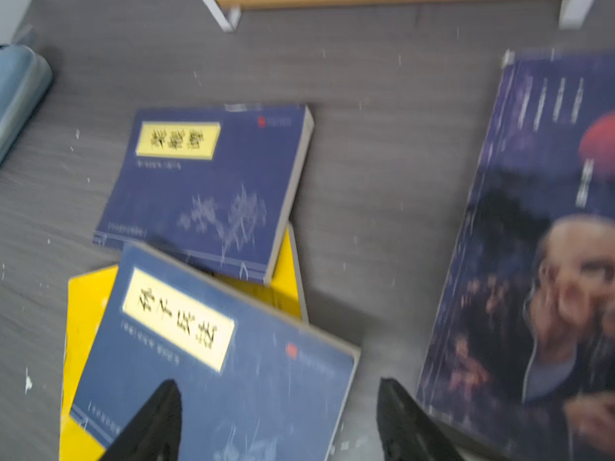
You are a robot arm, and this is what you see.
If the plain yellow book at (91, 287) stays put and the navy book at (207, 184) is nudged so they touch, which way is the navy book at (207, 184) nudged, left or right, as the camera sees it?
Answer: Left.
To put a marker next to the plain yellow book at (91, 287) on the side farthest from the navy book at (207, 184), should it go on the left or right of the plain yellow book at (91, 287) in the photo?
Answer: Left.
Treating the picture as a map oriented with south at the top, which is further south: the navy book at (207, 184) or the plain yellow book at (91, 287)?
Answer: The navy book.
